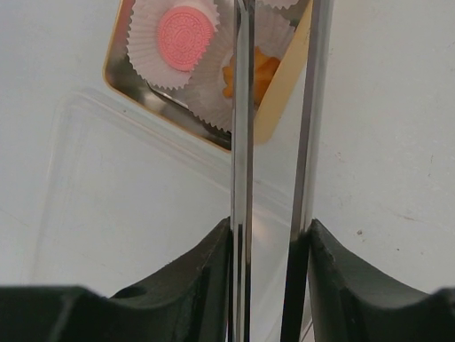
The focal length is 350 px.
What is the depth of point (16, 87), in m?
0.317
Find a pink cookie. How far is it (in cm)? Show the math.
Position in the image: (185, 30)
Edges: (168, 63), (195, 9)
Size in pixels = √((195 − 168)² + (63 − 9)²) = 60 px
Actual size ≈ 4.3 cm
Distance = focal length × actual size / size in pixels = 350 × 4.3 / 60 = 25.1 cm
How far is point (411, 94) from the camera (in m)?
0.230
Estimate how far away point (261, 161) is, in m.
0.270
